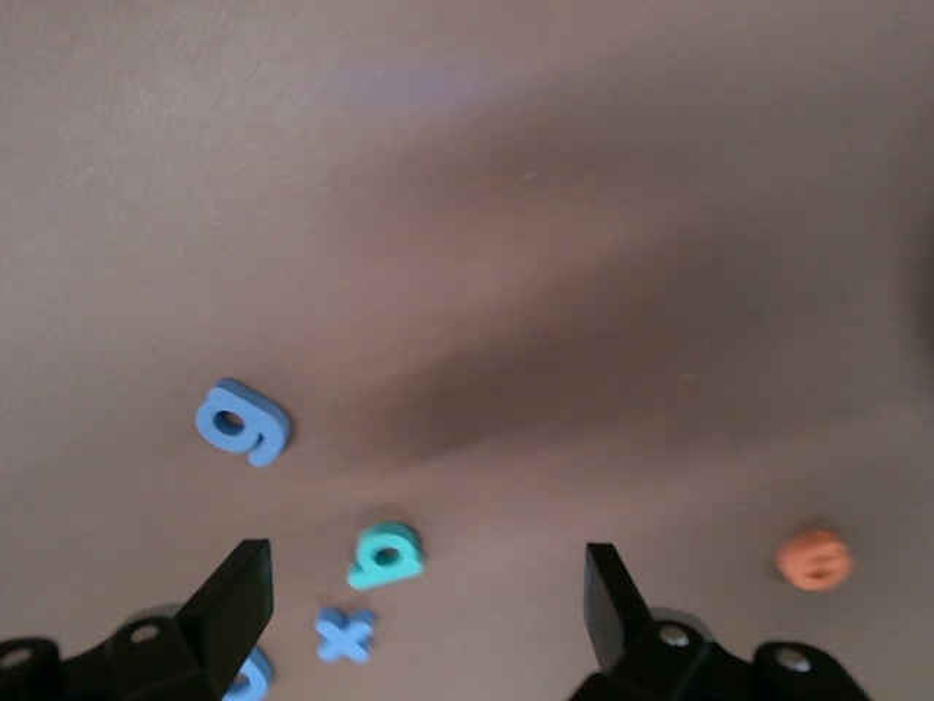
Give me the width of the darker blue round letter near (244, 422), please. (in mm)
34 millimeters
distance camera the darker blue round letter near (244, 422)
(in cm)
21 centimeters
